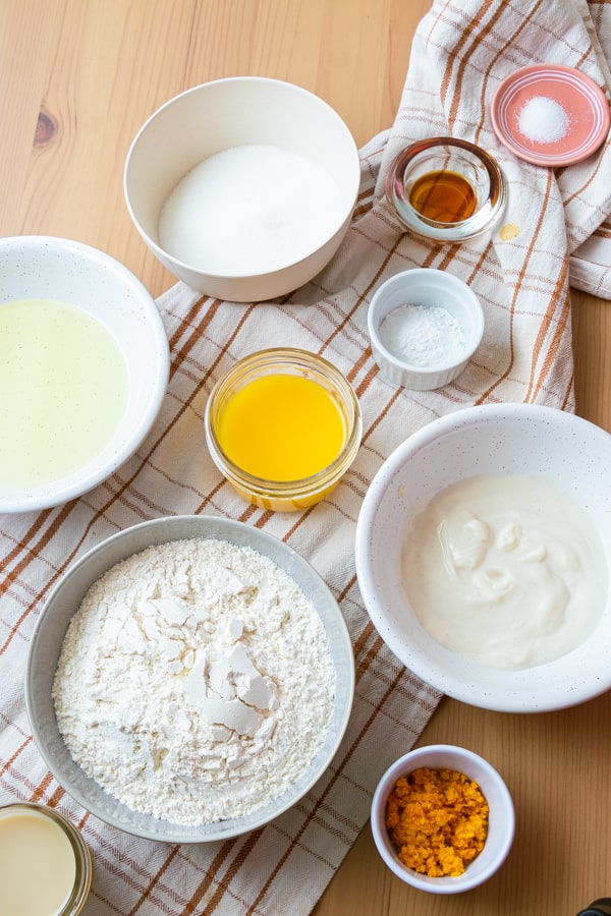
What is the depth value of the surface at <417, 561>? Looks like 74.6 centimetres.
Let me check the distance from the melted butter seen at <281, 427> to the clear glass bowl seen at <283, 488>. 5.2 centimetres
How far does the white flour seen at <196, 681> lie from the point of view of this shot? That's 72.5 centimetres.
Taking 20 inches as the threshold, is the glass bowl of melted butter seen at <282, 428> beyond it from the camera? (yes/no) yes
